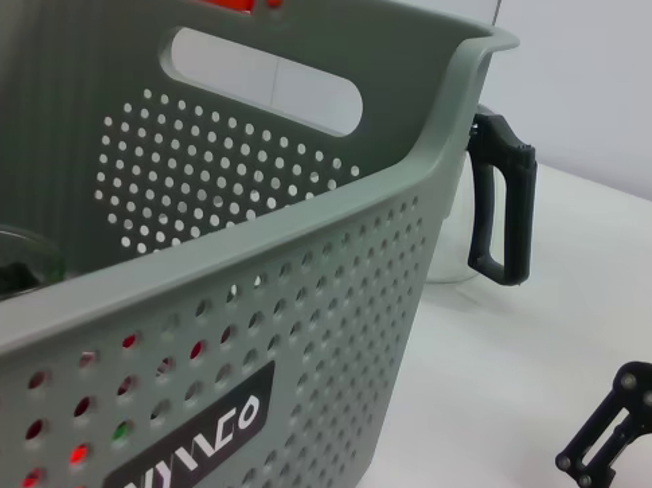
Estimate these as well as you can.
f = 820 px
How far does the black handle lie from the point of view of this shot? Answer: 50.7 cm
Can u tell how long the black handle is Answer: 10.7 cm
